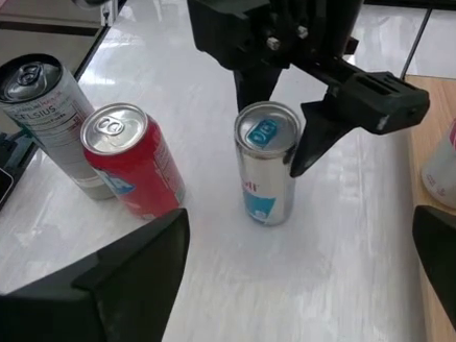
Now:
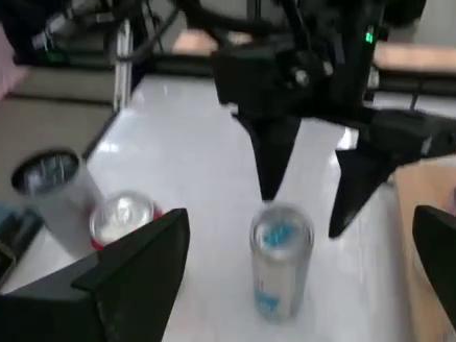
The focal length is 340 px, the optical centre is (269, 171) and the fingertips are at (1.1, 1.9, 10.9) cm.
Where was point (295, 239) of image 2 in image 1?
[284, 133]
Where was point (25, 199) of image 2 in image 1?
[7, 108]
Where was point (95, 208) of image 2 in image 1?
[85, 118]
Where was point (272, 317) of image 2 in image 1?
[266, 220]
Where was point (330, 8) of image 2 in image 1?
out of view
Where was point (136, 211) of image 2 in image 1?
[129, 125]
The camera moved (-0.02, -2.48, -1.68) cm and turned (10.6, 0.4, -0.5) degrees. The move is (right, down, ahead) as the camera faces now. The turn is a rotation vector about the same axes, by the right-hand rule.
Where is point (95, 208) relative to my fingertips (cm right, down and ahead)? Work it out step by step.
Same point in image 1: (85, 118)
Lens distortion: small
Corrected for the turn = (85, 118) rotated by (-10.6, -0.4, 0.5) degrees = (84, 180)
Parallax in y = 180 − 208 = -28 px
Pixels from centre = 180 − 171 = 9 px
Depth = (focal length × move down − pixels from centre × move ahead) / parallax = (340 × (-2.48) − 9 × (-1.68)) / (-28) = (-843.2 − (-15.12)) / (-28) = -828.08 / (-28) = 29.6 cm
Right of the camera ≈ -15.3 cm
Down from the camera ≈ 3.2 cm
From the fingertips = (right, down, depth) − fingertips = (-15.3, 3.2, 29.6) − (1.1, 1.9, 10.9) = (-16.4, 1.3, 18.7) cm
Is that point where the fingertips would close? no
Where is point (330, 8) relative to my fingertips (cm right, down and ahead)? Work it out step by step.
Same point in image 1: out of view, so can't triangulate
Depth by eye ≈ 20.1 cm
Right of the camera = (x − centre x) × depth / focal length = (330 − 269) × 20.1 / 340 = 3.6 cm
Down from the camera = (y − centre y) × depth / focal length = (8 − 171) × 20.1 / 340 = -9.6 cm
From the fingertips = (right, down, depth) − fingertips = (3.6, -9.6, 20.1) − (1.1, 1.9, 10.9) = (2.5, -11.5, 9.2) cm
Is that point where the fingertips would close? no
